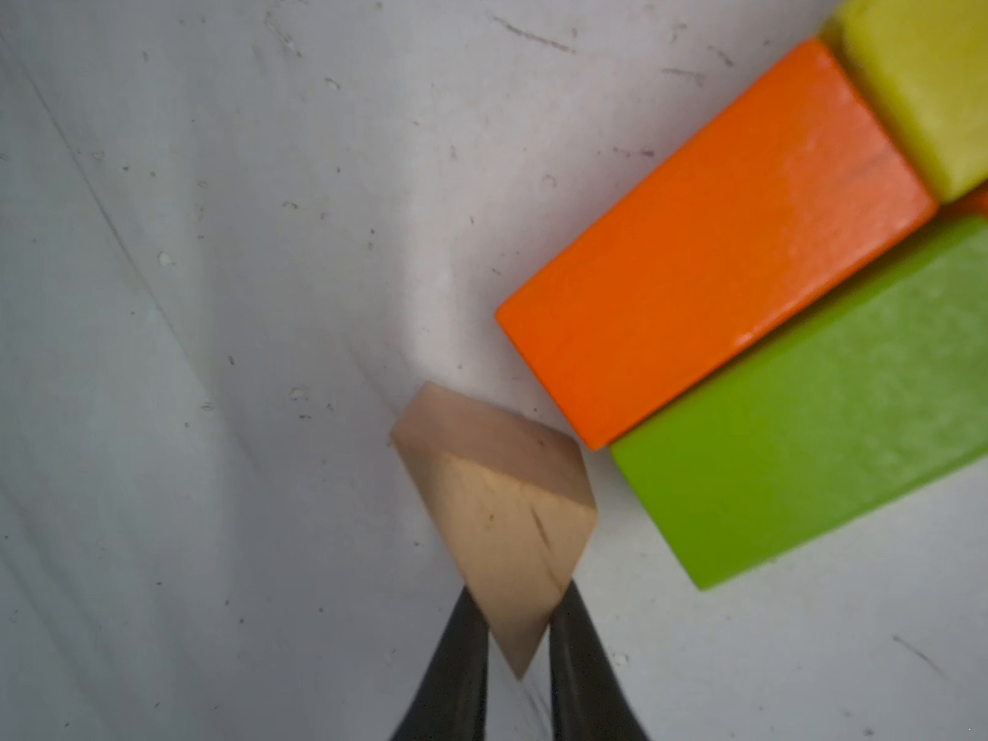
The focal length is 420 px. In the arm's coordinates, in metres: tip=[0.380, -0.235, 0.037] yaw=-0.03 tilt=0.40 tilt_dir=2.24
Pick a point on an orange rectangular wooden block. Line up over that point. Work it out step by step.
Orange rectangular wooden block: pixel (708, 244)
Where the gripper would land: (522, 600)
Gap right in the picture ≈ 0.033 m
Gap up in the picture ≈ 0.071 m
Picture right, in the arm's axes = (cos(yaw), sin(yaw)) = (cos(-0.03), sin(-0.03)) = (1.000, -0.030)
Picture up, in the arm's axes = (-sin(yaw), cos(yaw)) = (0.030, 1.000)
Move = gap right × picture right + gap up × picture up = 0.033 × (1.000, -0.030) + 0.071 × (0.030, 1.000) = (0.035, 0.070) m
Target = tip + move = (0.380, -0.235) + (0.035, 0.070) = (0.415, -0.165) m
Length of the move = √(0.035² + 0.070²) = 0.078 m
Already lined up (within 0.02 m)? 0.078 ≥ 0.02, so no
